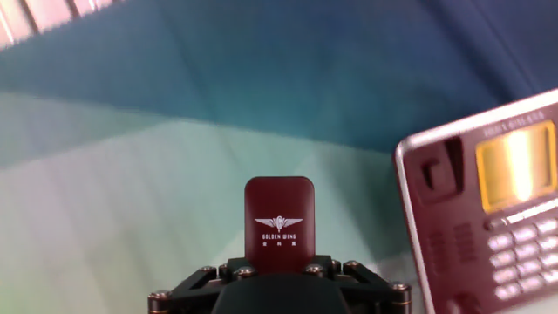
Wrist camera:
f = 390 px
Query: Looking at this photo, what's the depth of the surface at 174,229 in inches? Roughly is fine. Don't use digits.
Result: sixteen inches
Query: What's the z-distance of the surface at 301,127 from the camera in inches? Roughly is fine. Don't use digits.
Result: sixteen inches
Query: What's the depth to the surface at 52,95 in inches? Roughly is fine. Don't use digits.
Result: sixteen inches
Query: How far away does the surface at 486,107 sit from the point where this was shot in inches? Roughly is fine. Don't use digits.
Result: seventeen inches
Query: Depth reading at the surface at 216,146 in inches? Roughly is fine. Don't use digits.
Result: sixteen inches
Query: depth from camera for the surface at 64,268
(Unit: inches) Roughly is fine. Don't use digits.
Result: sixteen inches
